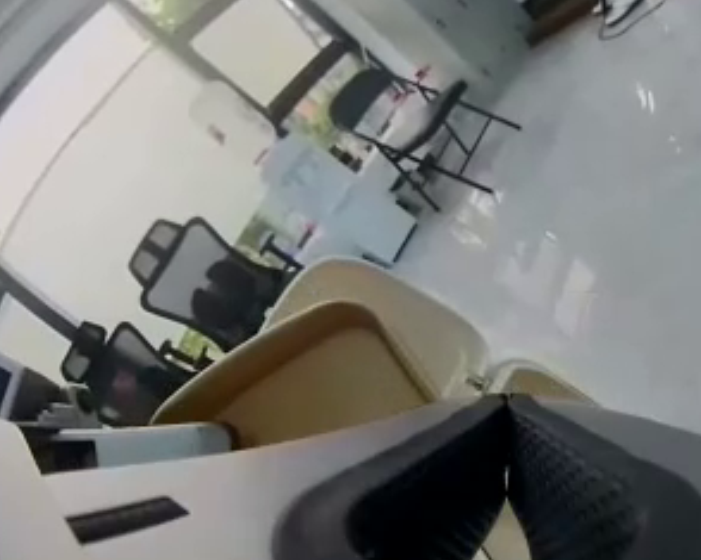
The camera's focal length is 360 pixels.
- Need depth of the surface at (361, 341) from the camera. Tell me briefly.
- It's roughly 24.5 cm from the lens.
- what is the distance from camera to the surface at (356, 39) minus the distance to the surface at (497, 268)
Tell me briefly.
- About 125.1 cm.
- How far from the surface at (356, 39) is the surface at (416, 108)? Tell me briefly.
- It comes to 79.6 cm.
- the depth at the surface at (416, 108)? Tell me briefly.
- 215.5 cm from the camera.
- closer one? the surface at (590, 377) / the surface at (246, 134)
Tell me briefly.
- Closer: the surface at (590, 377)
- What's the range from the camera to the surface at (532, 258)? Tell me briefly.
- 97.7 cm or so.
